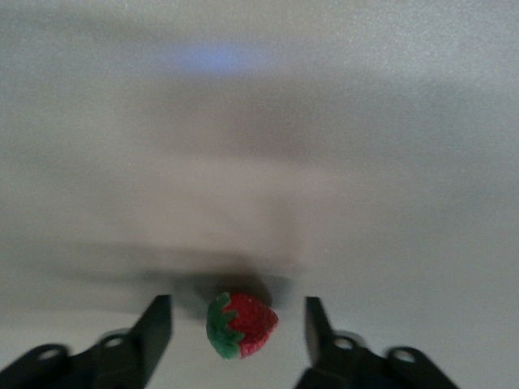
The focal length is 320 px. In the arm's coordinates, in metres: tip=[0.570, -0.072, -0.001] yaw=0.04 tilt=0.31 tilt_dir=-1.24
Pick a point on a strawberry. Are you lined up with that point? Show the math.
Strawberry: at (240, 326)
Where the gripper would land: (240, 309)
Offset right in the image ≈ -0.002 m
Offset up in the image ≈ 0.009 m (measured in the arm's xy plane; from this camera angle, the point appears below the landing spot)
Image right, in the arm's axes = (cos(yaw), sin(yaw)) = (cos(0.04), sin(0.04)) = (0.999, 0.040)
Image up, in the arm's axes = (-sin(yaw), cos(yaw)) = (-0.040, 0.999)
Move = offset right × image right + offset up × image up = -0.002 × (0.999, 0.040) + 0.009 × (-0.040, 0.999) = (-0.002, 0.009) m
Target = tip + move = (0.570, -0.072) + (-0.002, 0.009) = (0.568, -0.063) m
Length of the move = √((-0.002)² + 0.009²) = 0.009 m
Lined up (within 0.02 m)? 0.009 < 0.02, so yes
